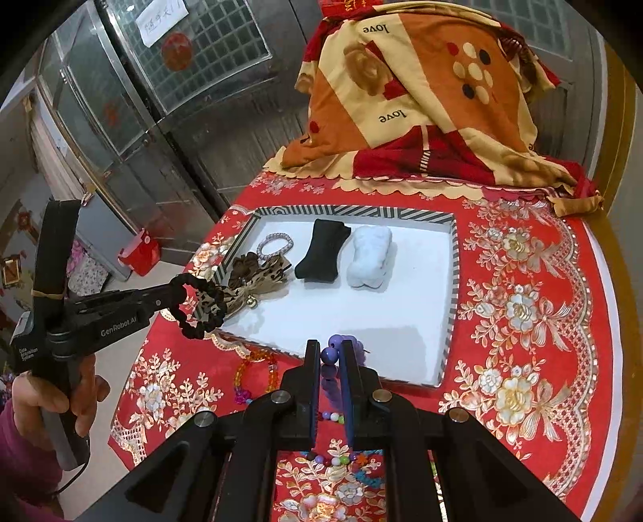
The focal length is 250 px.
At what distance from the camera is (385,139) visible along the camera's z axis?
443 millimetres

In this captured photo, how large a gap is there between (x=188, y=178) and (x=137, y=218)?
54.98 inches

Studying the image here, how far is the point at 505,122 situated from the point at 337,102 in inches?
14.31

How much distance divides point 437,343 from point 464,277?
0.100m

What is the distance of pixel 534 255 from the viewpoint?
0.262 metres

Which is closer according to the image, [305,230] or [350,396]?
[350,396]

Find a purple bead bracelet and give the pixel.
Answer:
(329,355)

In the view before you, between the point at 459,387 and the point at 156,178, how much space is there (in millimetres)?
1706

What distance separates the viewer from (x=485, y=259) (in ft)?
0.939

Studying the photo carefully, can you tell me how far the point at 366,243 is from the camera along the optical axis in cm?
30.5

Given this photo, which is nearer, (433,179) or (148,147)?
(433,179)

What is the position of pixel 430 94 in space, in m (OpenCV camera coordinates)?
(0.209, -0.374, 0.347)

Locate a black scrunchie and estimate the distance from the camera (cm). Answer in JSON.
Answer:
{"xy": [201, 305], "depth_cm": 22.8}

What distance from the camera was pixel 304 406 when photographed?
0.078 m

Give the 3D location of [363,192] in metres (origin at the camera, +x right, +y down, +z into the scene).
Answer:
(0.071, -0.168, 0.425)

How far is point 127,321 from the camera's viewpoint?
130 mm

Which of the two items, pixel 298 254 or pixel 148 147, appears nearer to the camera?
pixel 298 254

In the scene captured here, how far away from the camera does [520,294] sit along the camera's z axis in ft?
0.796

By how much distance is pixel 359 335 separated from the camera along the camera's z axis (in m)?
0.280
